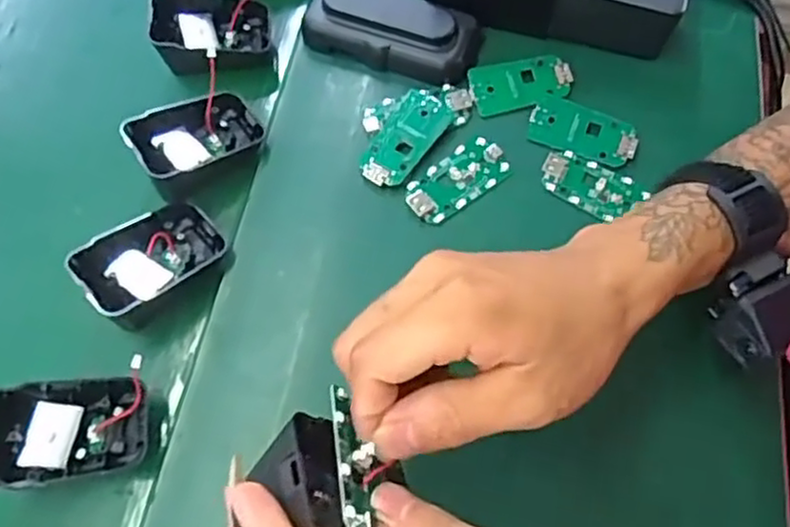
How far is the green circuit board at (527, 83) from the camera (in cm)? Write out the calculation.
Endpoints: (471, 94), (572, 72)
Real size ~ 6.3 cm
Apparent size = sqrt((572 - 471)**2 + (94 - 72)**2) = 103 px
Focal length ~ 700 px
Depth = focal length * real size / apparent size = 700 * 6.3 / 103 = 42.8 cm
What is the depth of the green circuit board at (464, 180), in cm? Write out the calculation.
Endpoints: (413, 214), (501, 147)
Real size ~ 6.3 cm
Apparent size = sqrt((501 - 413)**2 + (214 - 147)**2) = 111 px
Depth = focal length * real size / apparent size = 700 * 6.3 / 111 = 39.7 cm
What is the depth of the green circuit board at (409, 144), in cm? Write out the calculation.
Endpoints: (445, 91), (367, 182)
Real size ~ 7.0 cm
Apparent size = sqrt((445 - 367)**2 + (182 - 91)**2) = 120 px
Depth = focal length * real size / apparent size = 700 * 7.0 / 120 = 40.8 cm
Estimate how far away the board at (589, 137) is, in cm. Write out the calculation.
Endpoints: (529, 117), (637, 148)
Real size ~ 6.7 cm
Apparent size = sqrt((637 - 529)**2 + (148 - 117)**2) = 112 px
Depth = focal length * real size / apparent size = 700 * 6.7 / 112 = 41.9 cm
